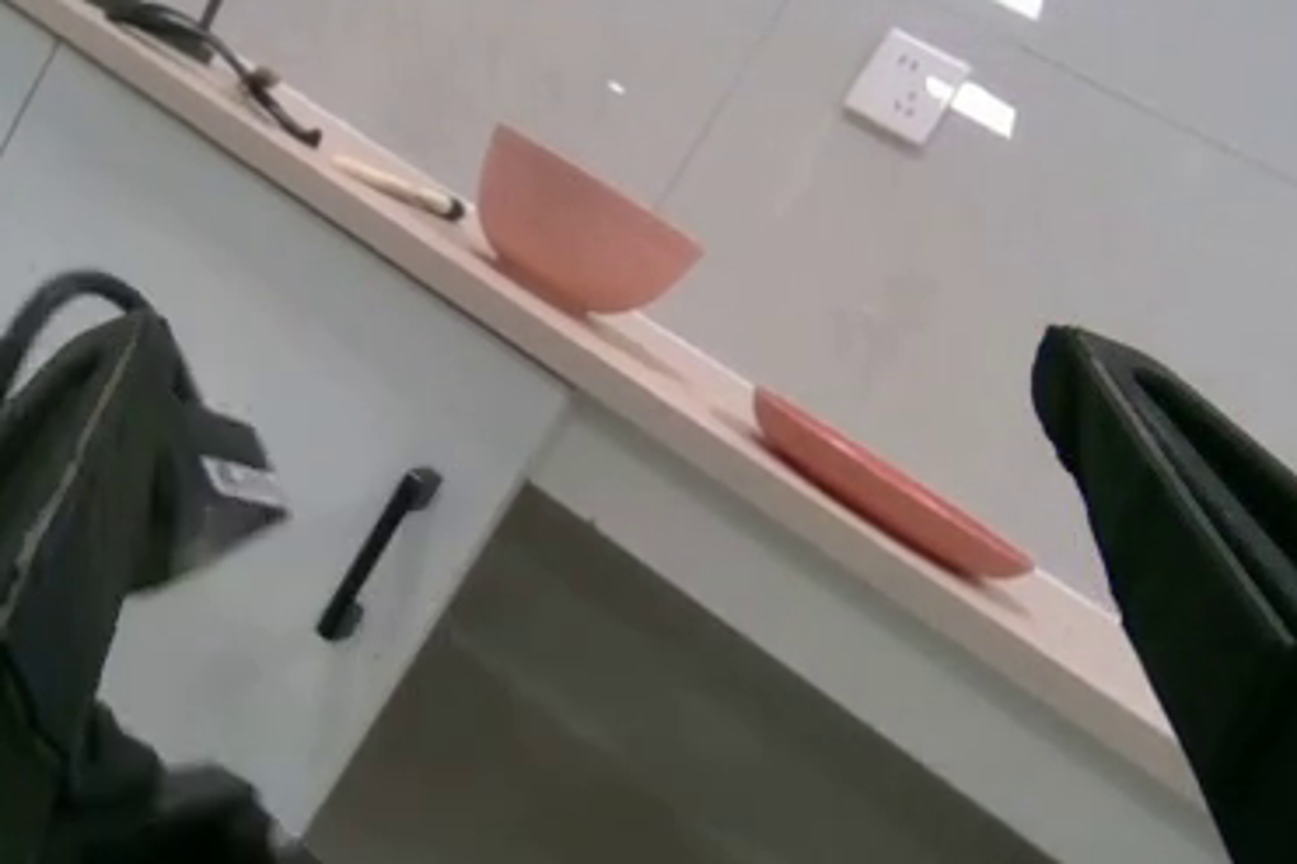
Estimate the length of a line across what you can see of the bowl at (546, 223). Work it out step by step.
Real size ≈ 12.3 cm
Endpoints: (479, 183), (662, 293)
Apparent size = sqrt((662 - 479)^2 + (293 - 183)^2) = 214 px
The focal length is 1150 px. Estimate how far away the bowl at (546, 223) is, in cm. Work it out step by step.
Distance from the camera = focal length * real size / apparent size = 1150 * 12.3 / 214 = 66.1 cm
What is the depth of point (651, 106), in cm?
115.4
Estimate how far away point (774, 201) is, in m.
1.110
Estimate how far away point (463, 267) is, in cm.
57.3
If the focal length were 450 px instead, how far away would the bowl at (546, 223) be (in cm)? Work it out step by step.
Distance from the camera = focal length * real size / apparent size = 450 * 12.3 / 214 = 25.9 cm
